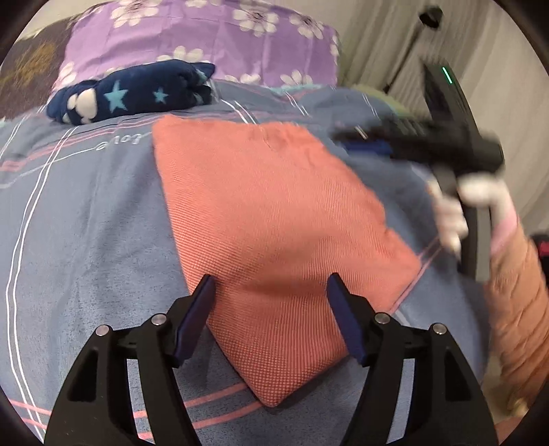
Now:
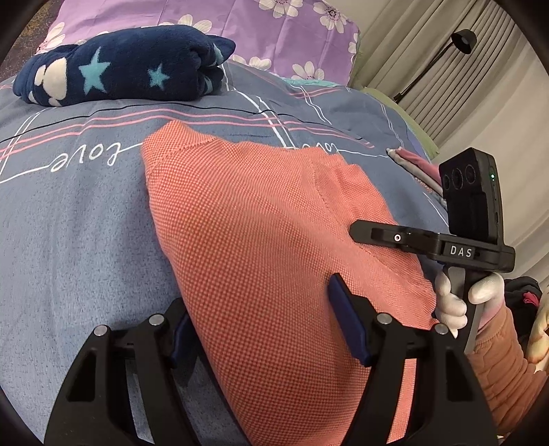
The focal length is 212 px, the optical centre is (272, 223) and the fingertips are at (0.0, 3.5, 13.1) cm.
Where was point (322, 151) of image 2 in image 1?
[281, 124]
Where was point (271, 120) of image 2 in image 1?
[242, 113]
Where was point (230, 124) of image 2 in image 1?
[211, 118]
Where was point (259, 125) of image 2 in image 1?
[231, 117]
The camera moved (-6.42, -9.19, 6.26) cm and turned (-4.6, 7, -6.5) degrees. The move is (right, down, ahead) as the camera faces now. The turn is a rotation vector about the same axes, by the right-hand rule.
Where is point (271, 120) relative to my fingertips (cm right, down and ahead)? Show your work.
In image 1: (242, 113)
Lens distortion: too large to triangulate
Estimated depth: about 23.2 cm
Right of the camera: about -0.1 cm
Down from the camera: about -12.2 cm
From the fingertips = (right, down, depth) - fingertips = (-0.1, -12.2, 23.2) - (0.0, 3.5, 13.1) = (-0.1, -15.7, 10.1) cm
Would closing now pinch that exact spot? no
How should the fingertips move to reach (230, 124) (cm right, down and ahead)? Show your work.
In image 1: (211, 118)
Lens distortion: too large to triangulate
Estimated depth: about 19.5 cm
Right of the camera: about -4.3 cm
Down from the camera: about -10.0 cm
From the fingertips = (right, down, depth) - fingertips = (-4.3, -10.0, 19.5) - (0.0, 3.5, 13.1) = (-4.3, -13.5, 6.4) cm
Would closing now pinch that exact spot? no
